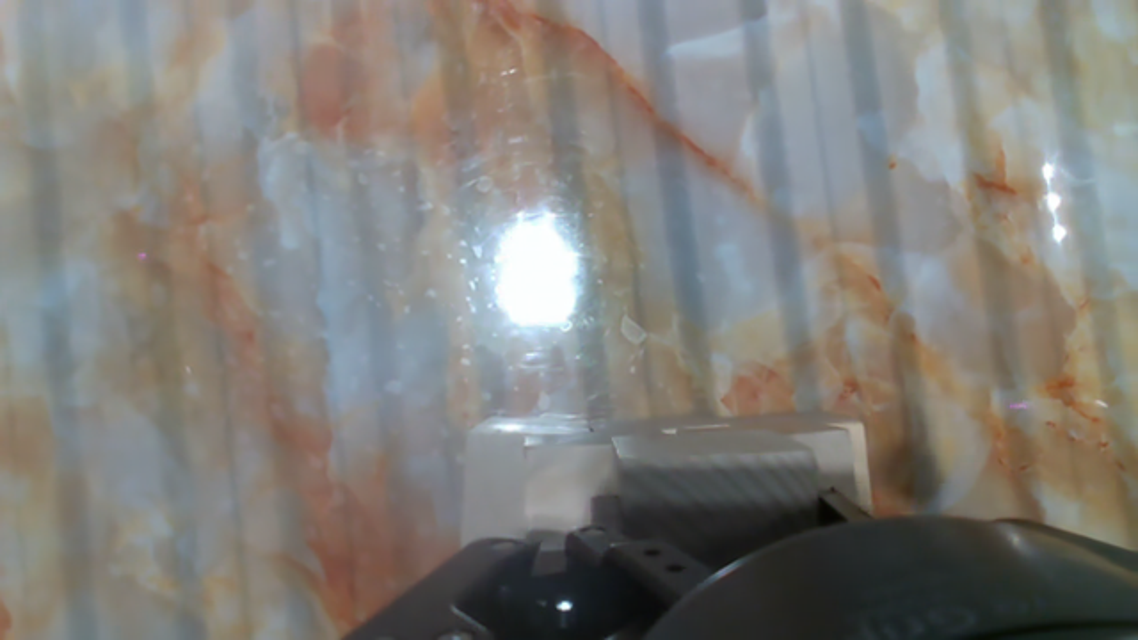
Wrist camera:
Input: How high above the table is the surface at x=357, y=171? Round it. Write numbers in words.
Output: Zero centimetres
